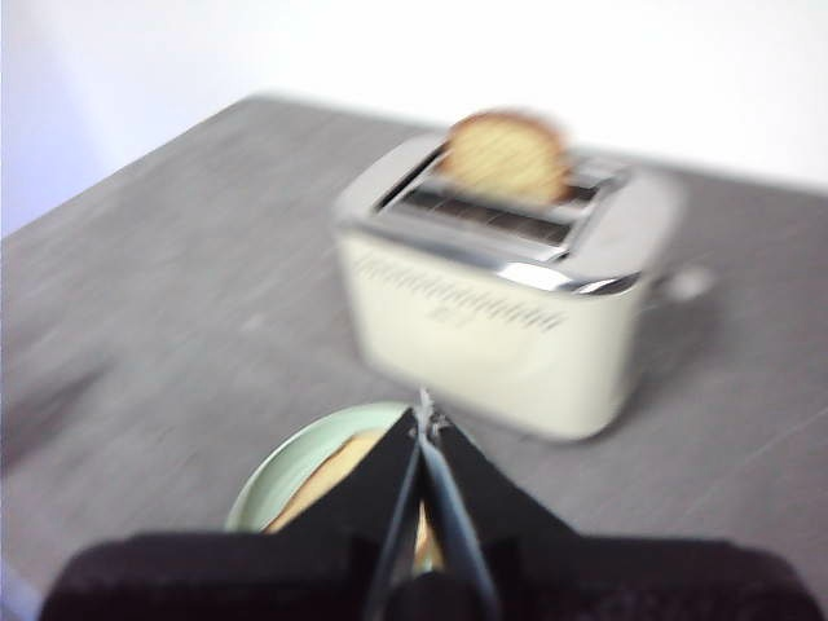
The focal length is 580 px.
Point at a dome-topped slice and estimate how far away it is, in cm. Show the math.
Position in the image: (505, 154)
Opposite edges: (446, 140), (568, 174)
Span in pixels = √((568 - 446)² + (174 - 140)²) = 127 px
Physical span ≈ 10.4 cm
Depth = focal length · physical span / span in pixels = 580 · 10.4 / 127 = 47.5 cm
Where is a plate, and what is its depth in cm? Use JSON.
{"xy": [277, 471], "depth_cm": 47.7}
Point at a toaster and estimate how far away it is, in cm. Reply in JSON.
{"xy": [505, 304], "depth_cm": 40.3}
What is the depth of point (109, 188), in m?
0.89
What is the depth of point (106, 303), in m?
0.69
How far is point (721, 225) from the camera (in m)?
0.69
